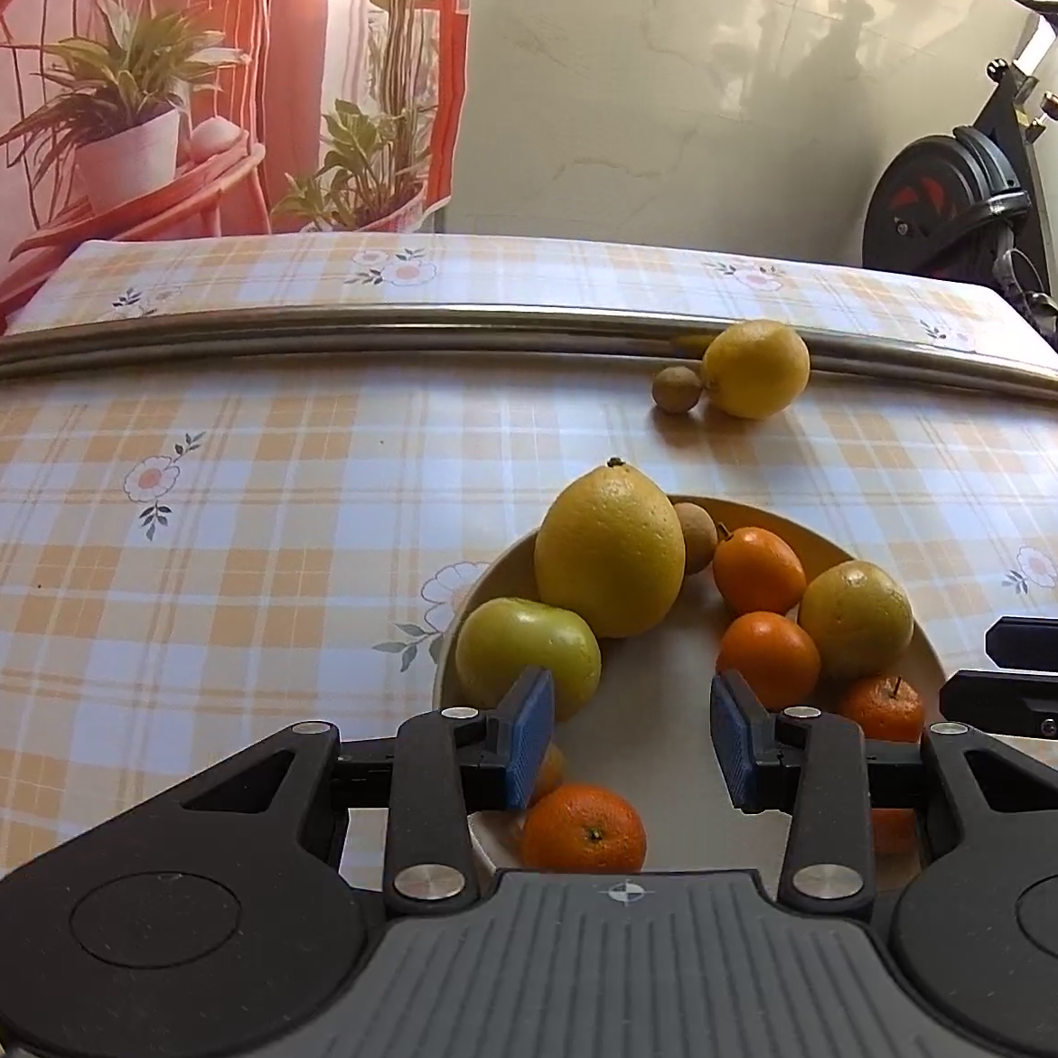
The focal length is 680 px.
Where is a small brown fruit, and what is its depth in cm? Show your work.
Pixel: (697, 550)
Opposite edges: (693, 504), (703, 568)
Span in pixels = sqrt((703 - 693)**2 + (568 - 504)**2) = 65 px
Physical span ~ 2.7 cm
Distance = focal length * physical span / span in pixels = 680 * 2.7 / 65 = 28.2 cm
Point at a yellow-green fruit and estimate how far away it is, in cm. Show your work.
Pixel: (607, 542)
Opposite edges: (550, 508), (678, 592)
Span in pixels = sqrt((678 - 550)**2 + (592 - 508)**2) = 153 px
Physical span ~ 5.5 cm
Distance = focal length * physical span / span in pixels = 680 * 5.5 / 153 = 24.4 cm
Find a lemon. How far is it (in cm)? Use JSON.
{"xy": [854, 612], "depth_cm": 24.5}
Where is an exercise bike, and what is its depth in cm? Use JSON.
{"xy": [959, 208], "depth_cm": 110.9}
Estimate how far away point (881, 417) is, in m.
0.411
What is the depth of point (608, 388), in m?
0.379
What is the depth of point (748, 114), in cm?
130.4
